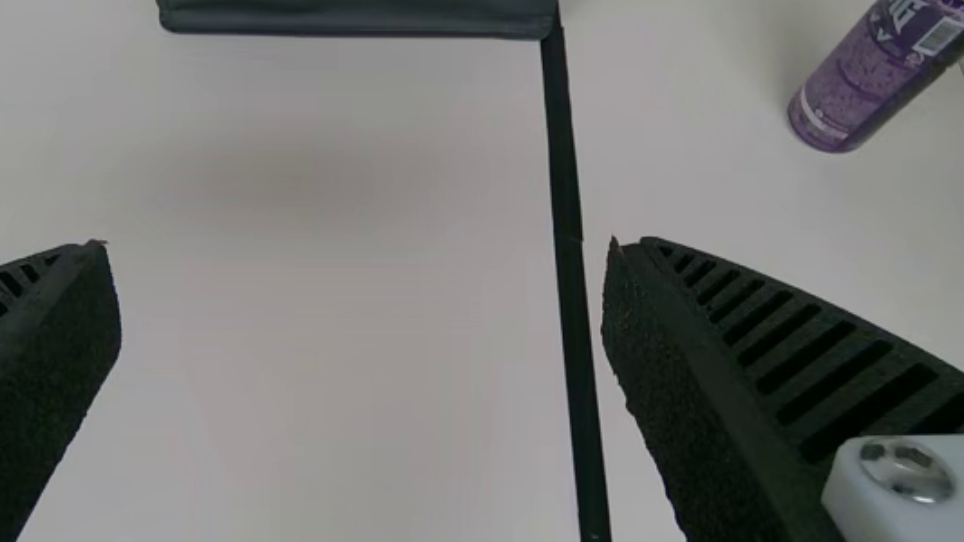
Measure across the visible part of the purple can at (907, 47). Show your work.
Physical span ≈ 5.5 cm
Edges: (867, 12), (940, 76)
Span in pixels = √((940 - 867)² + (76 - 12)²) = 97 px
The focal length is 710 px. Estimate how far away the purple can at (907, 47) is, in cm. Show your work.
Depth = focal length × physical span / span in pixels = 710 × 5.5 / 97 = 40.3 cm
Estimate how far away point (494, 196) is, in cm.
48.0
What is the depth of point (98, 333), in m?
0.106
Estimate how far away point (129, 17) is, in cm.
53.9
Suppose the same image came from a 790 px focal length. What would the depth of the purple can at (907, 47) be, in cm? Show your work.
Depth = focal length × physical span / span in pixels = 790 × 5.5 / 97 = 44.8 cm
